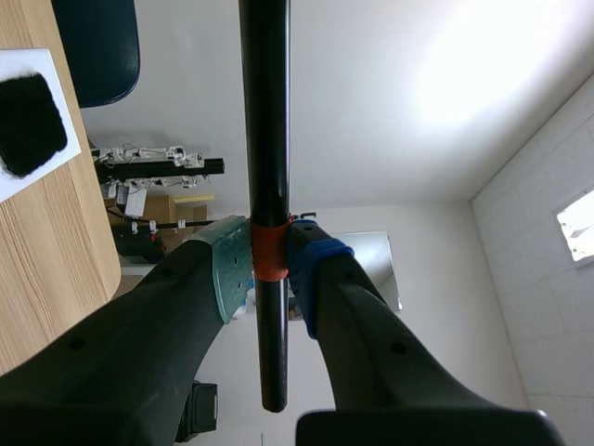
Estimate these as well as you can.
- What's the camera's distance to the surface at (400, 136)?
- Estimated at 201.6 cm.
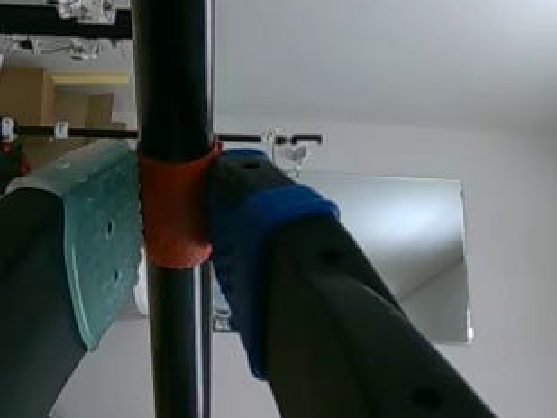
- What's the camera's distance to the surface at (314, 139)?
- Estimated at 180.2 cm.
